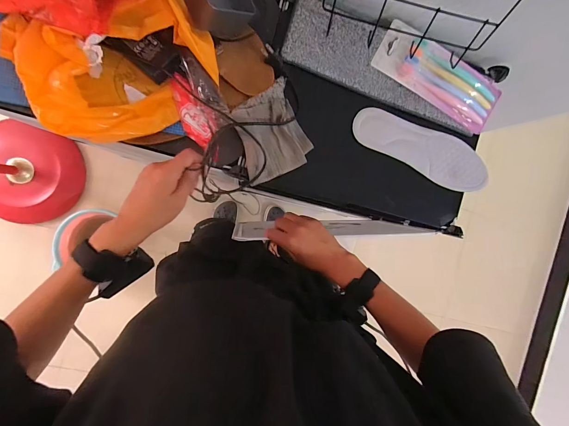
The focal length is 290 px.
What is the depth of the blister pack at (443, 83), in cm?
51.0
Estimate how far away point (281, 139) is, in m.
0.447
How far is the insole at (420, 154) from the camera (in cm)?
52.3
